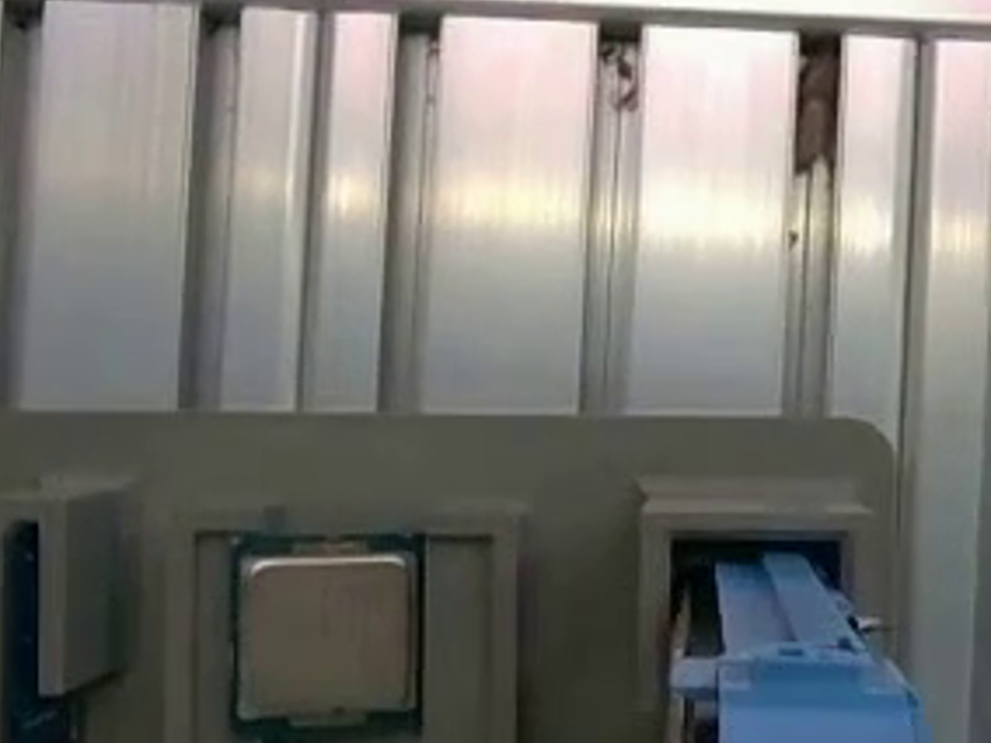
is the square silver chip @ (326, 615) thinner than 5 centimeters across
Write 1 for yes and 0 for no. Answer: 1
